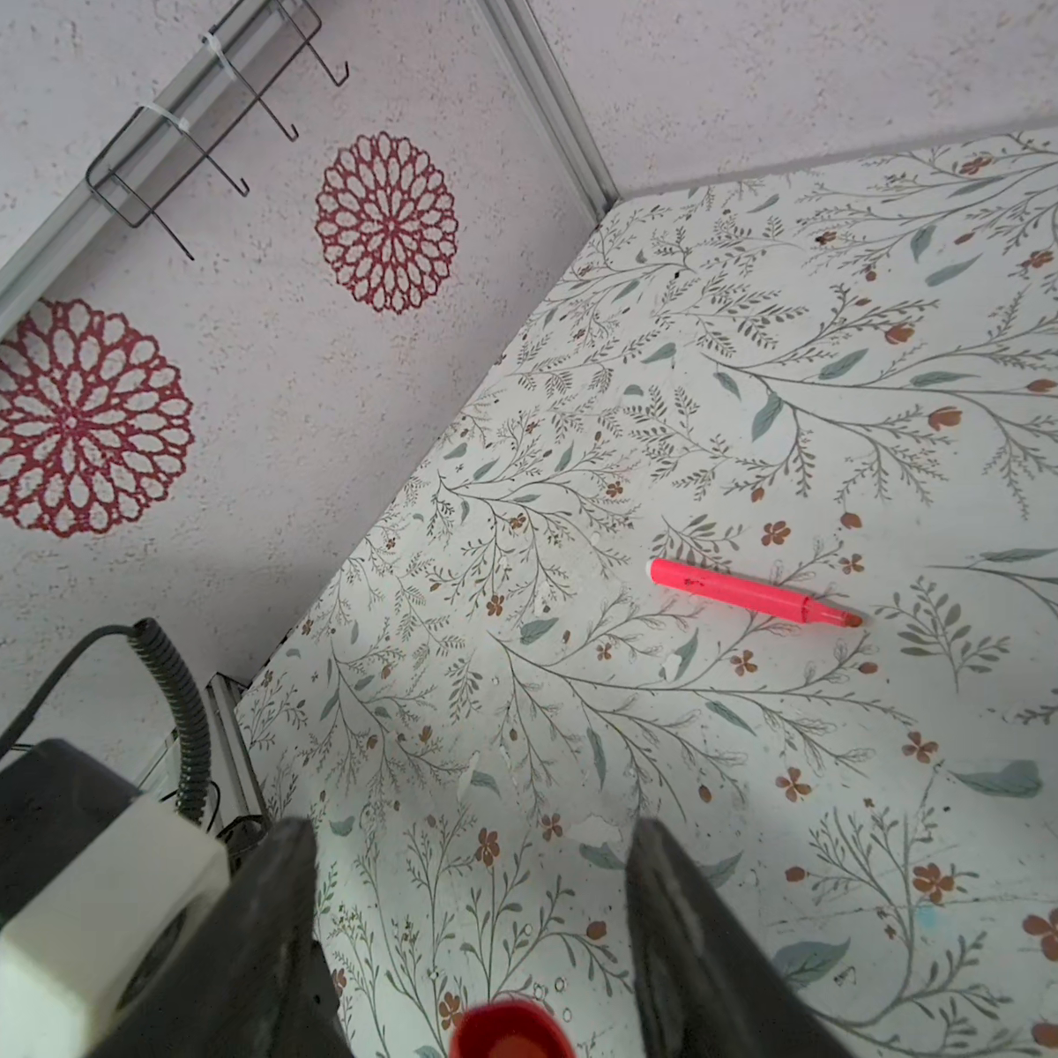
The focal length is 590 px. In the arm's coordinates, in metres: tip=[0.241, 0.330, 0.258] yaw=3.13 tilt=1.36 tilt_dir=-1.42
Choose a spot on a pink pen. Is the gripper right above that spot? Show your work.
Pink pen: at (785, 604)
Going straight down, the gripper lands at: (852, 1055)
Offset right in the image ≈ 0.049 m (measured in the arm's xy plane; from this camera angle, the point appears left of the landing spot)
Offset up in the image ≈ 0.168 m
Image right, in the arm's axes = (cos(yaw), sin(yaw)) = (cos(3.13), sin(3.13)) = (-1.000, 0.012)
Image up, in the arm's axes = (-sin(yaw), cos(yaw)) = (-0.012, -1.000)
Move = offset right × image right + offset up × image up = 0.049 × (-1.000, 0.012) + 0.168 × (-0.012, -1.000) = (-0.051, -0.167) m
Target = tip + move = (0.241, 0.330) + (-0.051, -0.167) = (0.190, 0.163) m
Distance to move = √((-0.051)² + (-0.167)²) = 0.175 m
Lined up (within 0.02 m)? 0.175 ≥ 0.02, so no
